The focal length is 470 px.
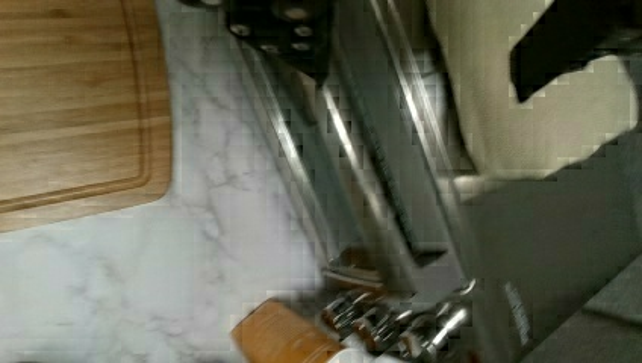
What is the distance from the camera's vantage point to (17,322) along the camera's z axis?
39.0 centimetres

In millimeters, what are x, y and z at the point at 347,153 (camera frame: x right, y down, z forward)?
(11, -13, 265)

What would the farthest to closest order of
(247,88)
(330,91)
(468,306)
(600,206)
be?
(247,88), (600,206), (468,306), (330,91)

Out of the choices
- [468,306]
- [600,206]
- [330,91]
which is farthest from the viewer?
[600,206]

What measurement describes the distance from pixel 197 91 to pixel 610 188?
377 millimetres

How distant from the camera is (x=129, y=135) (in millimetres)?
408

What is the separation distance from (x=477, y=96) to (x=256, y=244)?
28.1cm

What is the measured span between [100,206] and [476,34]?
32.8cm

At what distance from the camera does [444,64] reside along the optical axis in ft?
1.01

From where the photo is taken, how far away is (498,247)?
33.4 centimetres

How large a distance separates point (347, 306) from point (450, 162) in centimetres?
18.5

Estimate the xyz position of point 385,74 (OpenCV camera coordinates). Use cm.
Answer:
(3.7, -6.6, 30.1)

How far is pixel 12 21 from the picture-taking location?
371 millimetres

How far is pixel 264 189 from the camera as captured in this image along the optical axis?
478 mm

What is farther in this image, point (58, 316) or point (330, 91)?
point (58, 316)

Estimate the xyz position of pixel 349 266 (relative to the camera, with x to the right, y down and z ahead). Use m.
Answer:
(0.019, 0.083, 0.429)

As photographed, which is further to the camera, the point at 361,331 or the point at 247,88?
the point at 247,88

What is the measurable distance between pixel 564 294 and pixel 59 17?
46.3 centimetres

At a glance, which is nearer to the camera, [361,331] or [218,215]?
[361,331]

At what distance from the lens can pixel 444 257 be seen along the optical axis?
0.31m

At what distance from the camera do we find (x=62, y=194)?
0.39 metres

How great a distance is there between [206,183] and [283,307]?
0.469 ft

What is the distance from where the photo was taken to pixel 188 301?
447mm
